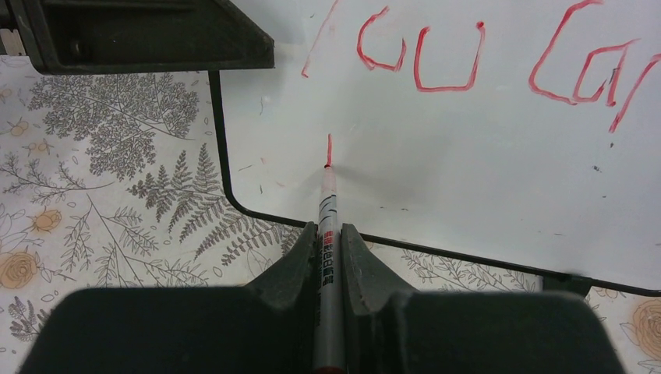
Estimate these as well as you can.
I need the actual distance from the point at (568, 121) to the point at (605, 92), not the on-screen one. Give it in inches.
0.7
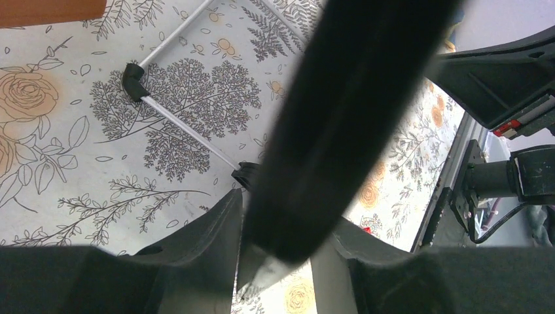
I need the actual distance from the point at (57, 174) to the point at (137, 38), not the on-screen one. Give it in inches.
4.1
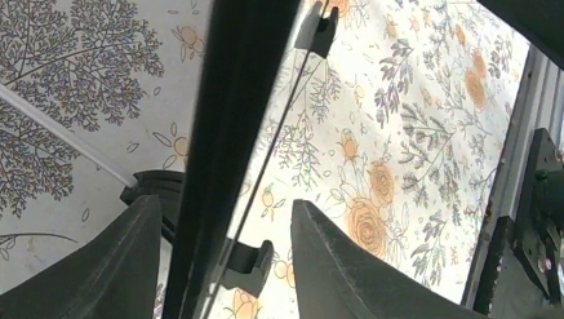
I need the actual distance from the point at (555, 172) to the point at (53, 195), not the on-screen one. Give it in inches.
19.9
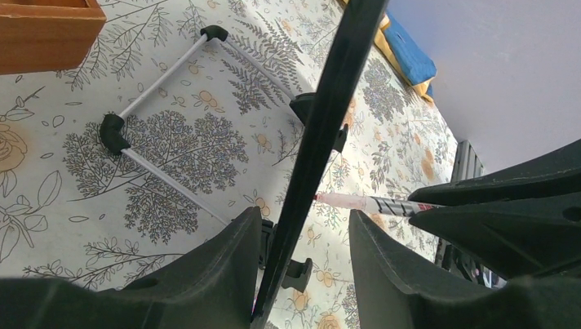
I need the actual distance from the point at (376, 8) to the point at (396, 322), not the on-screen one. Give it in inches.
2.5
